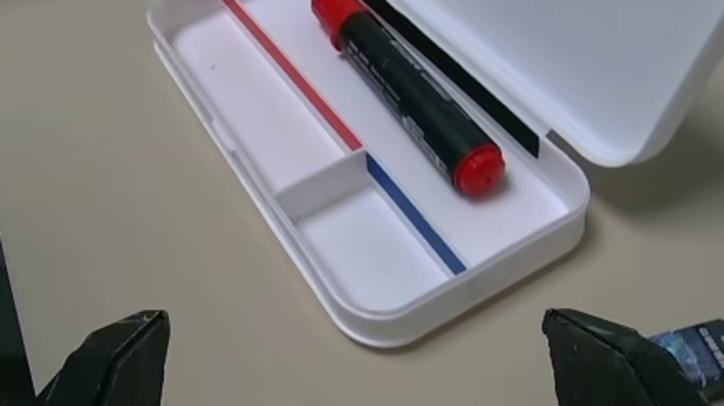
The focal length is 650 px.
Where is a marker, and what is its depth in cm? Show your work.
Location: (446, 135)
Edges: (387, 104), (423, 70)
Size in the image = sqrt((423 - 387)^2 + (104 - 70)^2) = 50 px
Real size ≈ 1.6 cm
Depth = focal length * real size / size in the image = 650 * 1.6 / 50 = 20.8 cm
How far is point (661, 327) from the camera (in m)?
0.17
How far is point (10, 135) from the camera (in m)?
0.27
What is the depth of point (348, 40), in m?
0.24
